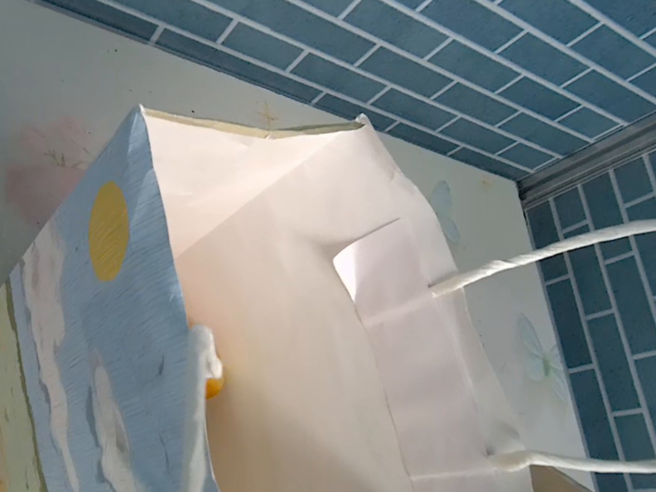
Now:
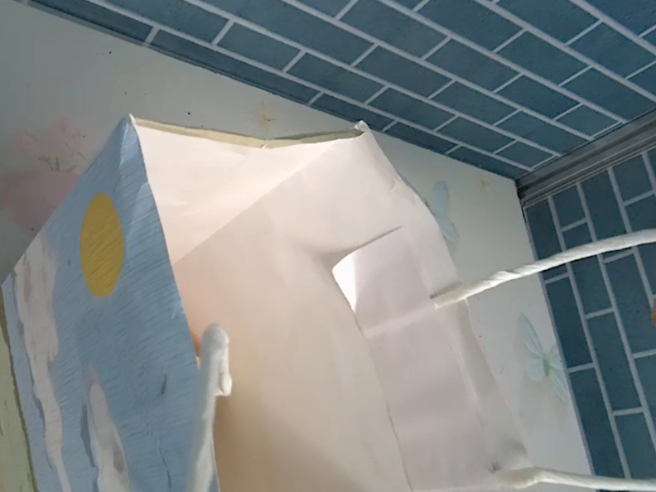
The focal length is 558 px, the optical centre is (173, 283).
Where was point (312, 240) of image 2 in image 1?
[313, 231]
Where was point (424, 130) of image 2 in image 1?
[426, 131]
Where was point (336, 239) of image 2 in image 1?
[337, 230]
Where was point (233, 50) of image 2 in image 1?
[238, 49]
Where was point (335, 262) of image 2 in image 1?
[335, 253]
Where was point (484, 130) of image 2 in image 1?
[486, 131]
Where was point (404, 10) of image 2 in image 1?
[407, 10]
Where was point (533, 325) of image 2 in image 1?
[534, 326]
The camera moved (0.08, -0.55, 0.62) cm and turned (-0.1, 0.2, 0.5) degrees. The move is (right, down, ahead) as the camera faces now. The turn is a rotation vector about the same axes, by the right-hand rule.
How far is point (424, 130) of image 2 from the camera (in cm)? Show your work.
Same point in image 1: (426, 131)
Lens distortion: small, but non-square pixels can throw off triangulation
Depth by eye: about 73.2 cm
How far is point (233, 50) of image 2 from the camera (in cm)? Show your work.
Same point in image 1: (238, 49)
Lens distortion: small, but non-square pixels can throw off triangulation
Depth by eye: about 58.4 cm
